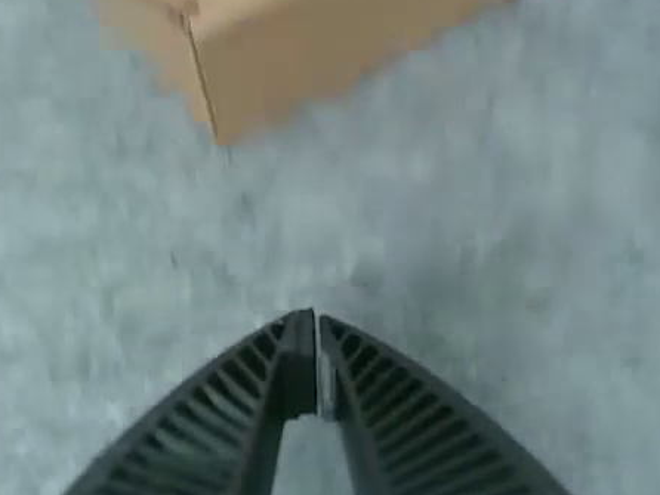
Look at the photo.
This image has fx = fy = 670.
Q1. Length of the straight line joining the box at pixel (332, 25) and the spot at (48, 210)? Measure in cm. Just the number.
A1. 13.5

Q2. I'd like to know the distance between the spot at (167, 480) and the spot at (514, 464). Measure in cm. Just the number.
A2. 4.5

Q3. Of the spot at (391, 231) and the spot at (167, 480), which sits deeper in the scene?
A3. spot at (391, 231)

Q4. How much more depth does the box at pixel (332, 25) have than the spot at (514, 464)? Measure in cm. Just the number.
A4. 17.7

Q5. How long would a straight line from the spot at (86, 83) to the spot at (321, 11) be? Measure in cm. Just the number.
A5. 12.2

